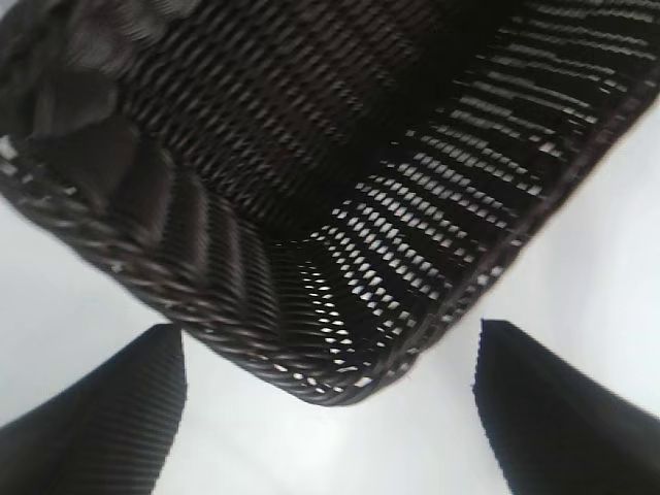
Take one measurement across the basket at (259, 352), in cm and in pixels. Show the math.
Physical span ≈ 21.1 cm
Edges: (9, 203), (563, 203)
Apparent span = 563 - 9 = 554 px
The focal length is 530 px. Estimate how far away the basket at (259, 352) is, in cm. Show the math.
Distance from the camera = focal length * physical span / apparent span = 530 * 21.1 / 554 = 20.2 cm
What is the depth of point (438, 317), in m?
0.230
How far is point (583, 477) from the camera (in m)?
0.081
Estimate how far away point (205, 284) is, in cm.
19.1
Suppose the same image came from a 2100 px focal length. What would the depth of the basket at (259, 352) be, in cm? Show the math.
Distance from the camera = focal length * physical span / apparent span = 2100 * 21.1 / 554 = 80.0 cm
